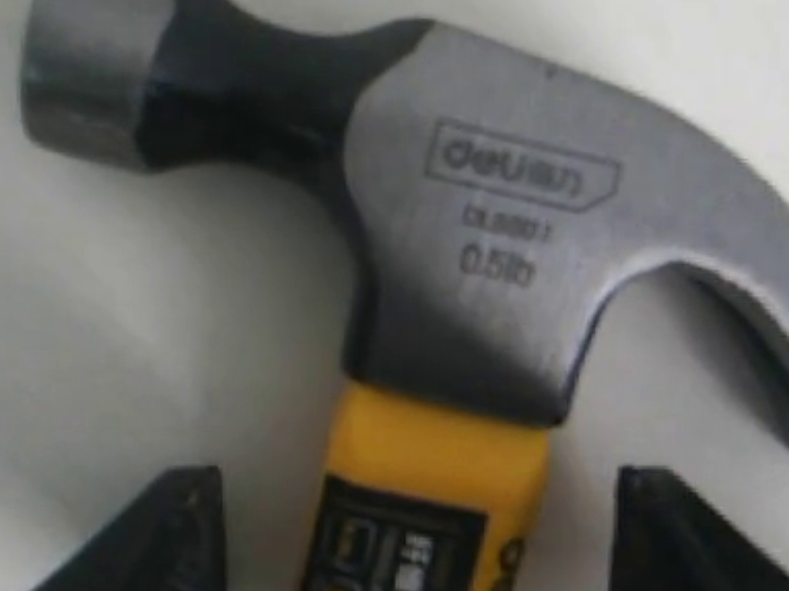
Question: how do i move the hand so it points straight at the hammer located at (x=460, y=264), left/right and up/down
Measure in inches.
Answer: right 0.1 inches, up 1.4 inches

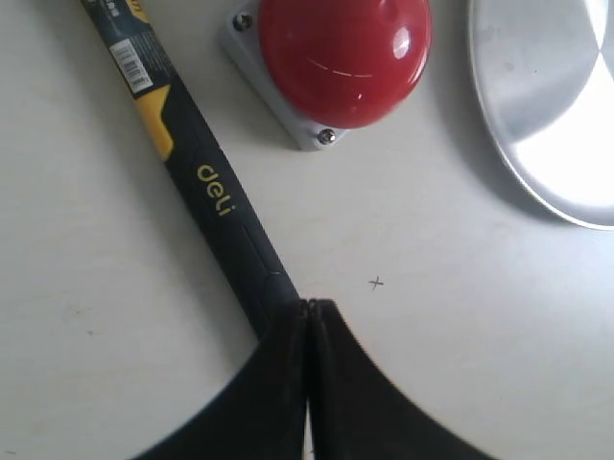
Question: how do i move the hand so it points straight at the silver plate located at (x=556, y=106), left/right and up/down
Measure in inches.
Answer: right 6.9 inches, up 0.8 inches

